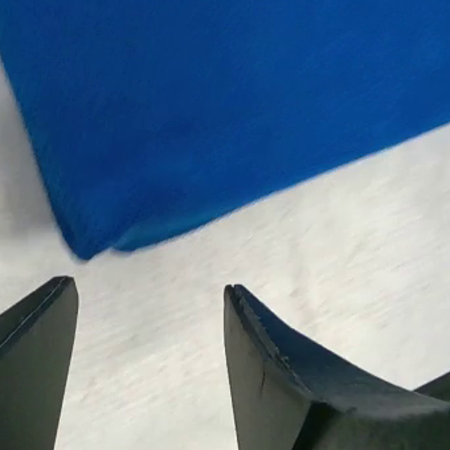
The towel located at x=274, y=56 — how far ahead of the fingertips along the approach axis?
a. 19 cm b. 4 cm c. 9 cm
=> c
Left or right: where is the towel relative to the jaws?
a. right b. left
=> a
